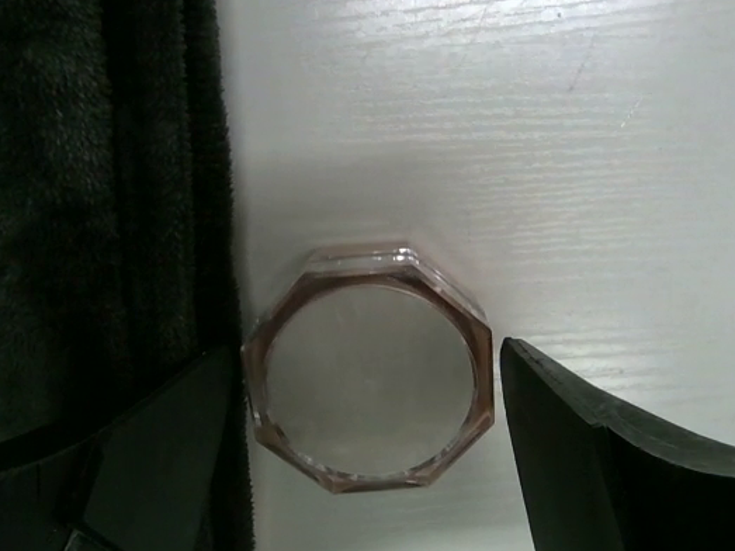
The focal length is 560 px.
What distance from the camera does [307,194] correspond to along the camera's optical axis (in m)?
0.16

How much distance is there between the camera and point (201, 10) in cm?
13.0

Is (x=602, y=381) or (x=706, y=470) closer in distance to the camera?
(x=706, y=470)

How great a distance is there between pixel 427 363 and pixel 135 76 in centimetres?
9.6

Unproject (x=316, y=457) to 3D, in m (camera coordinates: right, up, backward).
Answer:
(-0.014, -0.050, -0.151)

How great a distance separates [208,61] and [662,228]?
5.18 inches

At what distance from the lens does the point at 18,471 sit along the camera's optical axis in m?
0.07

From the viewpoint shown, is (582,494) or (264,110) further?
(264,110)

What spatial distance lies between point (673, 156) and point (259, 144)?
0.12m

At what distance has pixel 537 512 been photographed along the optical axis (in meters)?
0.12

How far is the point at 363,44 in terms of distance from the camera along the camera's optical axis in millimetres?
145

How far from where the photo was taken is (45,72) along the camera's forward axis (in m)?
0.12

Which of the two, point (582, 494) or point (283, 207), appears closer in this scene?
point (582, 494)

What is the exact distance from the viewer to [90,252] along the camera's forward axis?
12.8cm

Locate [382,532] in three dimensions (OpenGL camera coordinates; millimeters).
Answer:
(5, -88, -188)

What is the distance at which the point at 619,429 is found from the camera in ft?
0.27

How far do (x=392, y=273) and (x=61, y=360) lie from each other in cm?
8.2
